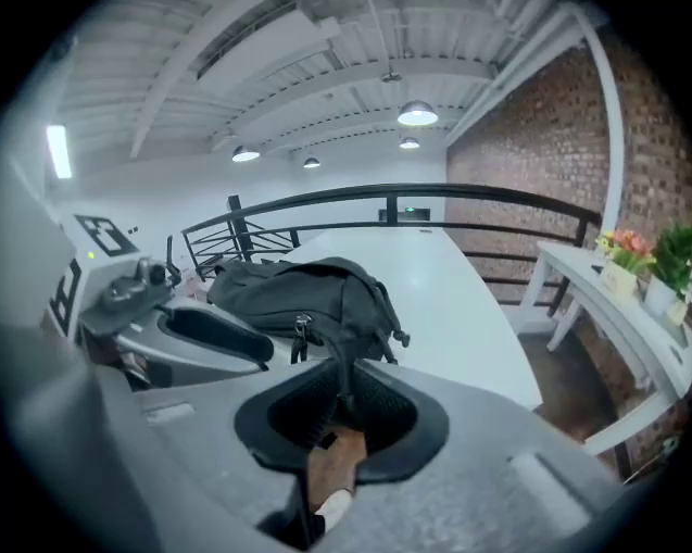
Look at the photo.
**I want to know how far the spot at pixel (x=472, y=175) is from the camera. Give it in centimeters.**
269.9cm

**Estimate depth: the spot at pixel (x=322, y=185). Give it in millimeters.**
5947mm

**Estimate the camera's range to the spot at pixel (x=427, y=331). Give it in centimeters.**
22.4cm

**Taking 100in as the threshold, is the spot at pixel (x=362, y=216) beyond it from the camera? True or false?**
true

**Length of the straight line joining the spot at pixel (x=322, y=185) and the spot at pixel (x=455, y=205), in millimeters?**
4796mm

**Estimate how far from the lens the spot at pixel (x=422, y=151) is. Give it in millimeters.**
4511mm

